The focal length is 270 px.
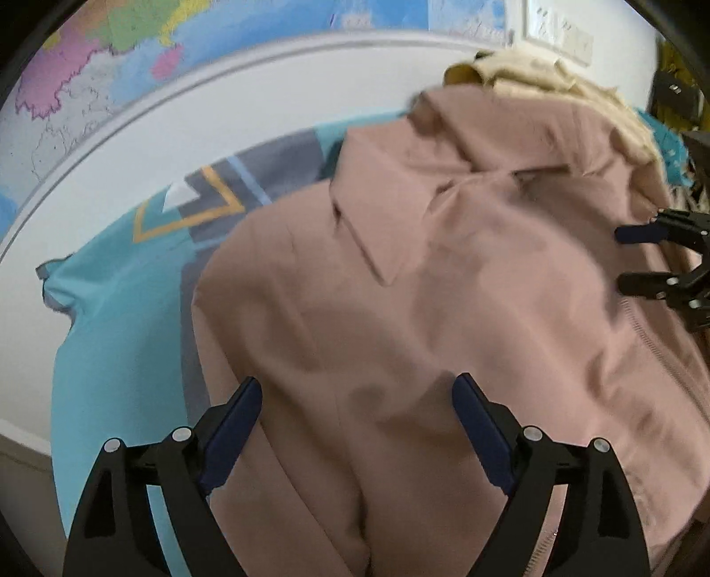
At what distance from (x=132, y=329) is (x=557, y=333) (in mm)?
331

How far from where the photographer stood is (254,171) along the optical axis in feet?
0.86

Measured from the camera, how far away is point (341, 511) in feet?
0.31

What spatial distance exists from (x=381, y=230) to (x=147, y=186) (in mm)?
273

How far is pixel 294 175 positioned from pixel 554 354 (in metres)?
0.29

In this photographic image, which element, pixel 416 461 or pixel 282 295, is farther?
pixel 282 295

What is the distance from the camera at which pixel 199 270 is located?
0.738ft

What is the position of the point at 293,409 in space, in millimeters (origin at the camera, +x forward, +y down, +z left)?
(119, 46, 29)

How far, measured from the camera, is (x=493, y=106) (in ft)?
0.60

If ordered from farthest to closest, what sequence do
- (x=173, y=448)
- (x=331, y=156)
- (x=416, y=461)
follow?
(x=331, y=156), (x=416, y=461), (x=173, y=448)

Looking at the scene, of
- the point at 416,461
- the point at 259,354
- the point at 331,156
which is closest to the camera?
the point at 416,461

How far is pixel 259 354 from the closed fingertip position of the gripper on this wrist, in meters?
0.05

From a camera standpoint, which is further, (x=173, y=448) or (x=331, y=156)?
(x=331, y=156)

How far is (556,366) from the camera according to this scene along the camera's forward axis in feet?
0.37

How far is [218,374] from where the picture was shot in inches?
4.91

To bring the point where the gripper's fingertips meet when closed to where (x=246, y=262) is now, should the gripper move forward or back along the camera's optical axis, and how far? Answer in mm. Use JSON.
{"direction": "forward", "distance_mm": 23}

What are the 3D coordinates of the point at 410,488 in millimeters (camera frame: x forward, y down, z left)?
(95, 75, -23)

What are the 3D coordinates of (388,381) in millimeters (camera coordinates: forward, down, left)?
(119, 32, -14)

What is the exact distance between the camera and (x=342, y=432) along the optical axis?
0.365 feet

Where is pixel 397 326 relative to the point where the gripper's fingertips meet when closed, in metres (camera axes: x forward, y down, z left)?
(0.004, -0.027, -0.021)

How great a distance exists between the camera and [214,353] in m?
0.13

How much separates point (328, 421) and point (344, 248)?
10.1 centimetres

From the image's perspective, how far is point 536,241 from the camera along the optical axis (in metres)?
0.15

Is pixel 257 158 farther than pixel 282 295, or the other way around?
pixel 257 158

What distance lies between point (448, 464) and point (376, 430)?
0.04m

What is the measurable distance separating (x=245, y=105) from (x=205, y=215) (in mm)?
131

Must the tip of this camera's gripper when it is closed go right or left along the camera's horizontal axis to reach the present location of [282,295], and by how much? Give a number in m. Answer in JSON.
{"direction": "left", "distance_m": 0.039}
